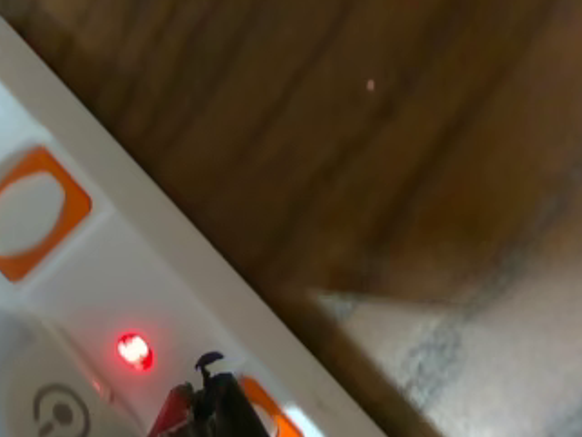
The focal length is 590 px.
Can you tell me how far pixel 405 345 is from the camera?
0.113 m

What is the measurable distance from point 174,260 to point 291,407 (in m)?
0.032

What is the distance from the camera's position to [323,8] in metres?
0.100

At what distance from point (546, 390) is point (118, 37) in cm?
9.9

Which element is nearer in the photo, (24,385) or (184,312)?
(24,385)

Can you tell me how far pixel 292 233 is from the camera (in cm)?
11.2

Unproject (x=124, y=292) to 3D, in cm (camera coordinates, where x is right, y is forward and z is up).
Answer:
(-2.9, 9.9, -1.3)

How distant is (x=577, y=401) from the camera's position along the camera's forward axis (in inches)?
4.25

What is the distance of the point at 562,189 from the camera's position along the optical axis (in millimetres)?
100

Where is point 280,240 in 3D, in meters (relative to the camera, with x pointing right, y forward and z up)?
(-0.002, 0.113, -0.004)

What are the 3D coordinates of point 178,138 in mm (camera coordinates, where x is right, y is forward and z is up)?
(-22, 113, 16)

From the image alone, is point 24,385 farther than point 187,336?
No

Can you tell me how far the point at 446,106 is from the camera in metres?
0.100

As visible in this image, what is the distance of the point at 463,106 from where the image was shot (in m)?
0.099

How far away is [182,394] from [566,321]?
2.50 inches

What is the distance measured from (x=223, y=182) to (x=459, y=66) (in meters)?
0.045

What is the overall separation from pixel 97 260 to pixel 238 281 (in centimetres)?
2.8

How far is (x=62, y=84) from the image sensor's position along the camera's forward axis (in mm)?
113

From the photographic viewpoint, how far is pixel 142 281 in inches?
3.92

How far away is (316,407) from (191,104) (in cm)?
6.0
